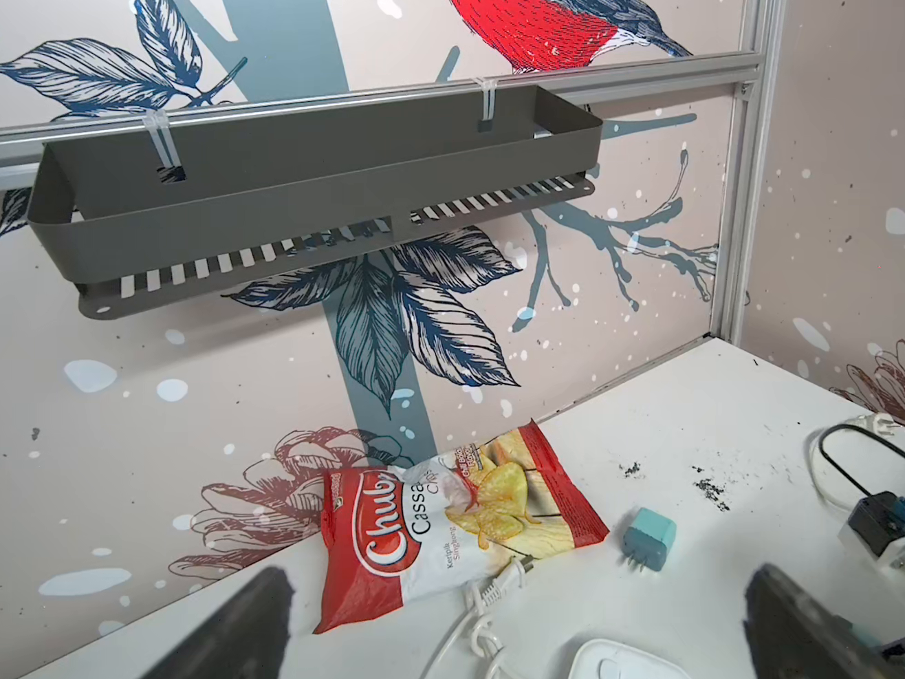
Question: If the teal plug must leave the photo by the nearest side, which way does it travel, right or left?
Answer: Right.

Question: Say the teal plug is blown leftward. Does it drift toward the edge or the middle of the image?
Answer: The middle.

